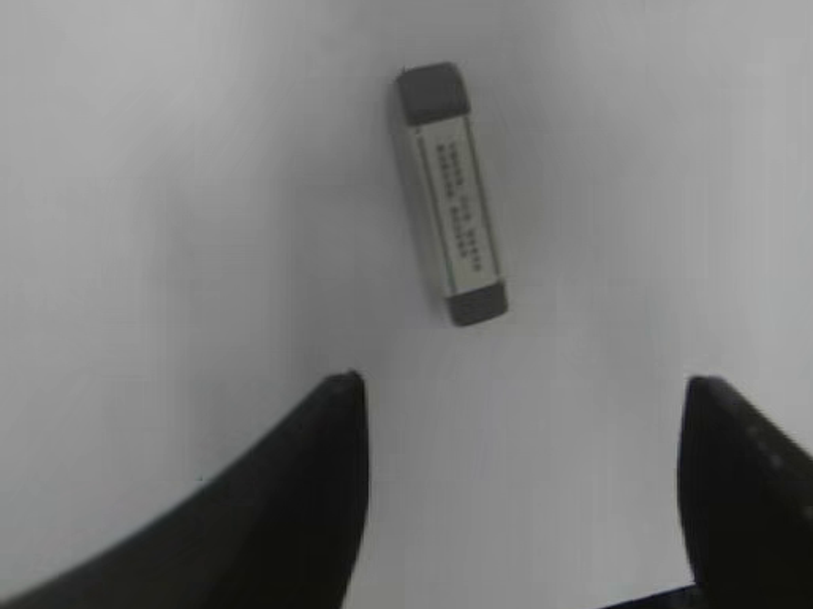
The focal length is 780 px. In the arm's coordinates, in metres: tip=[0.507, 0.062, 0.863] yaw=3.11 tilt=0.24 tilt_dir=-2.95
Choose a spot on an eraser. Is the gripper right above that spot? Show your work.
Eraser: at (445, 182)
Where the gripper would land: (443, 263)
Error right in the image ≈ 0.000 m
Error up in the image ≈ 0.021 m
Image right, in the arm's axes = (cos(yaw), sin(yaw)) = (cos(3.11), sin(3.11)) = (-1.000, 0.032)
Image up, in the arm's axes = (-sin(yaw), cos(yaw)) = (-0.032, -1.000)
Move = error right · image right + error up · image up = 0.000 · (-1.000, 0.032) + 0.021 · (-0.032, -1.000) = (-0.001, -0.021) m
New position = tip + move = (0.507, 0.062) + (-0.001, -0.021) = (0.506, 0.041) m
Length of the move = √((-0.001)² + (-0.021)²) = 0.021 m
Lined up (within 0.02 m)? 0.021 ≥ 0.02, so no
